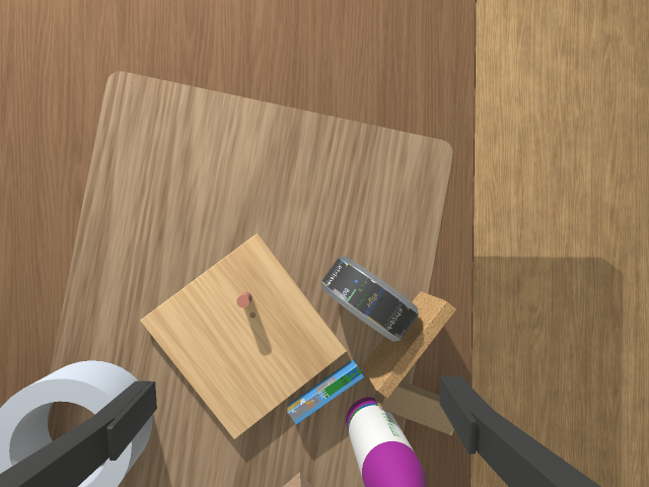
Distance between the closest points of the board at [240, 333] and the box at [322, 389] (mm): 9
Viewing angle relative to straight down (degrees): 5
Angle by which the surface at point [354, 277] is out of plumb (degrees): 50
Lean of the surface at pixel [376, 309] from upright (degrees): 90
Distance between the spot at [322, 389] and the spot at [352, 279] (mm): 122
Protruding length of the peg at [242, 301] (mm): 24
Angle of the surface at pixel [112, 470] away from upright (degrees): 90
